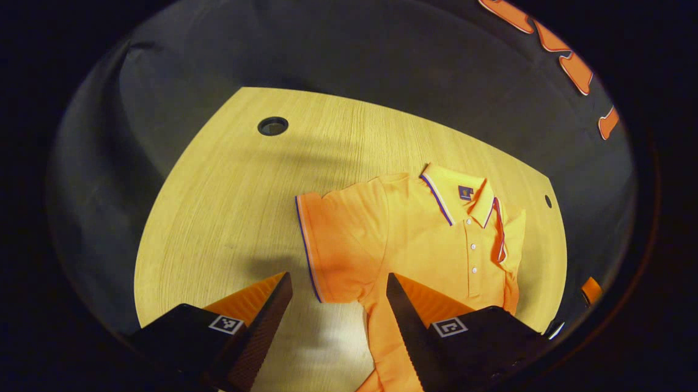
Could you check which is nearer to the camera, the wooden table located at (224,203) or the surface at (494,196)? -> The wooden table located at (224,203)
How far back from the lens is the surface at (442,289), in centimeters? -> 22.1 centimeters
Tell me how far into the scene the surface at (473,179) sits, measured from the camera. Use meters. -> 0.337 meters
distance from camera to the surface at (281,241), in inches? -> 8.5 inches
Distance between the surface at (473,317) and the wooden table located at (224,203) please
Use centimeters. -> 28.0 centimeters
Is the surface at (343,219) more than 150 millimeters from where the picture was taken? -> Yes
